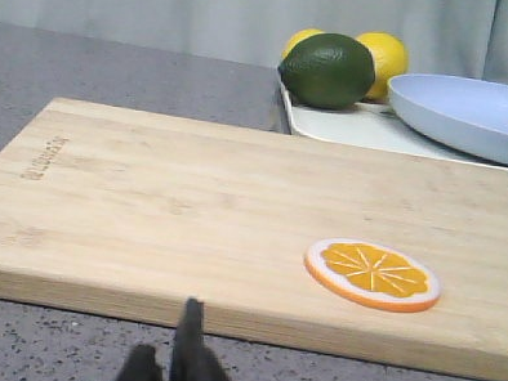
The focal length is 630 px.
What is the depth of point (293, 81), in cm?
58.3
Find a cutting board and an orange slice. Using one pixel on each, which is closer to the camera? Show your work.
Cutting board: pixel (112, 211), depth ≈ 30.7 cm
Orange slice: pixel (373, 276), depth ≈ 27.6 cm
Depths: 27.6 < 30.7
Closer to the camera: orange slice
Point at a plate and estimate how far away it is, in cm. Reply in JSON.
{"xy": [488, 103], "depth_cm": 64.5}
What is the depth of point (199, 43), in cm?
75.5
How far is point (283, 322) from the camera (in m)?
0.250
